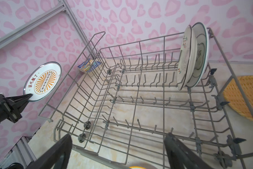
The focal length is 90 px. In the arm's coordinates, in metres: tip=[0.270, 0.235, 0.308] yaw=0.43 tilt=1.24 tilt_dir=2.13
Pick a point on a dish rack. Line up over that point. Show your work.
Dish rack: pixel (164, 90)
Where the gripper would land: (149, 166)
Error right in the image ≈ 0.124 m
Error up in the image ≈ 0.239 m
Image right, in the arm's axes = (cos(yaw), sin(yaw)) = (cos(0.43), sin(0.43)) = (0.909, 0.417)
Image up, in the arm's axes = (-sin(yaw), cos(yaw)) = (-0.417, 0.909)
Move = error right × image right + error up × image up = 0.124 × (0.909, 0.417) + 0.239 × (-0.417, 0.909) = (0.013, 0.269) m
New position = tip + move = (0.270, 0.235) + (0.013, 0.269) = (0.283, 0.504) m
Distance to move = √(0.013² + 0.269²) = 0.269 m
Lined up to begin with (within 0.02 m)? 0.269 ≥ 0.02, so no
